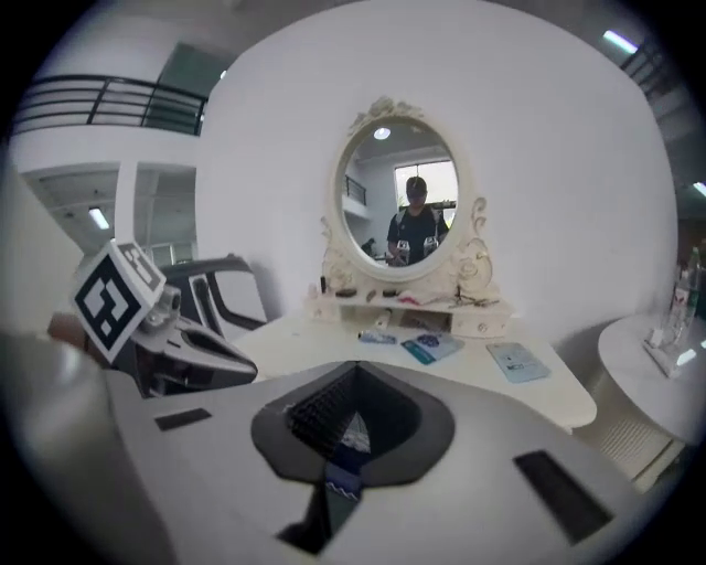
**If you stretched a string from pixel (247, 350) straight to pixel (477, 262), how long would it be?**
Looks like 79.3 centimeters.

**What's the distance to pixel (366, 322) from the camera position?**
Somewhere near 60.2 centimeters.

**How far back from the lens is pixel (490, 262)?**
Roughly 45.9 centimeters.

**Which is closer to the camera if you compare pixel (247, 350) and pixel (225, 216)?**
Pixel (247, 350) is closest.

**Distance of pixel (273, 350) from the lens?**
That's 45.7 centimeters.

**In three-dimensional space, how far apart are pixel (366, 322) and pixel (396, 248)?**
Looks like 29.5 centimeters.

